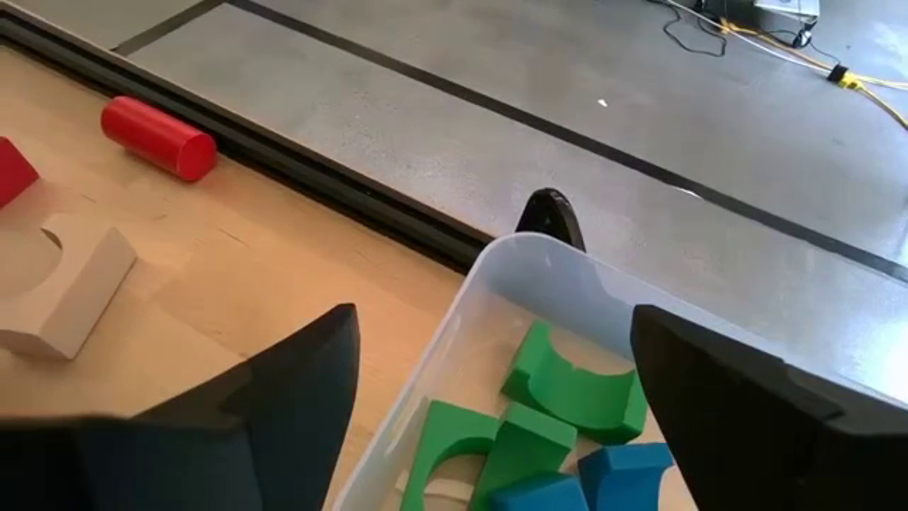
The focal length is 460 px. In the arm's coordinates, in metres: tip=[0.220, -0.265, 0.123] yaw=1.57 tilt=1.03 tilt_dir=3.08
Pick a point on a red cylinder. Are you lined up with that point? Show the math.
Red cylinder: pixel (156, 138)
Going straight down, the gripper lands at: (450, 457)
Offset right in the picture ≈ -0.176 m
Offset up in the picture ≈ 0.165 m
Picture right, in the arm's axes = (cos(yaw), sin(yaw)) = (cos(1.57), sin(1.57)) = (0.001, 1.000)
Picture up, in the arm's axes = (-sin(yaw), cos(yaw)) = (-1.000, 0.001)
Move = offset right * picture right + offset up * picture up = -0.176 * (0.001, 1.000) + 0.165 * (-1.000, 0.001) = (-0.165, -0.176) m
Goal = tip + move = (0.220, -0.265) + (-0.165, -0.176) = (0.055, -0.441) m
Distance to move = sqrt((-0.165)^2 + (-0.176)^2) = 0.241 m
Lined up (within 0.02 m)? 0.241 >= 0.02, so no
